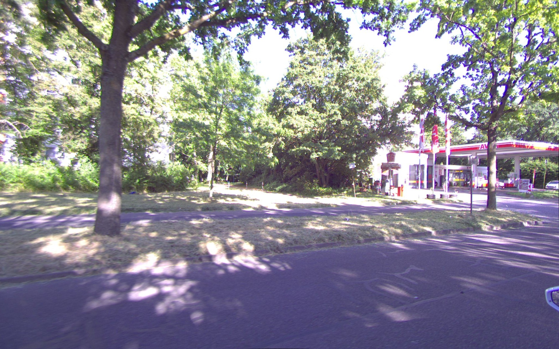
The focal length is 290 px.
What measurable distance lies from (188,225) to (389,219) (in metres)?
6.89

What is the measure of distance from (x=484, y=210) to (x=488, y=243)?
23.1ft

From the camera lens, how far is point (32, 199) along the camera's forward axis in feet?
42.5

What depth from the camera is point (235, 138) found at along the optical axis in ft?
55.4

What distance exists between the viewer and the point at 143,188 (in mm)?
22854

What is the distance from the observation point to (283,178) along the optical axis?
35173mm

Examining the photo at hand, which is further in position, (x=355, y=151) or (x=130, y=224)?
(x=355, y=151)

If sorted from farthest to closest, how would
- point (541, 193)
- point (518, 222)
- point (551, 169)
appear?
point (551, 169)
point (541, 193)
point (518, 222)

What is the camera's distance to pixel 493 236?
857 centimetres

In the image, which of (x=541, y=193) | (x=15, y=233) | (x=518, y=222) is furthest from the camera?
(x=541, y=193)

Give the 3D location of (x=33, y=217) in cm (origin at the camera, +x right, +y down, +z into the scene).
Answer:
(-814, 130, 941)

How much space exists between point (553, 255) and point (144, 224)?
9.83 meters

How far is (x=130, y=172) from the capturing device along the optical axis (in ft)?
72.1

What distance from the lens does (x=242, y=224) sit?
8.48 meters

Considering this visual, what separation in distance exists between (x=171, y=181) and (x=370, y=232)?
23.0 m

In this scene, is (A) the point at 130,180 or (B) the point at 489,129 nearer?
(B) the point at 489,129

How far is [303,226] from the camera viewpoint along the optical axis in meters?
8.49

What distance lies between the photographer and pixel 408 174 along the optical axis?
131 ft

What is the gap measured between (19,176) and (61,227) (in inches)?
549

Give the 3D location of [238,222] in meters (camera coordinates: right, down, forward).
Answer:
(-1.24, 1.30, 8.35)

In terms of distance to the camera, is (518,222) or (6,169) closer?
(518,222)

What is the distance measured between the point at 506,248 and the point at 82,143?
2491 cm

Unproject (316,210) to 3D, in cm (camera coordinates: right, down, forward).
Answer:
(155, 147, 1290)
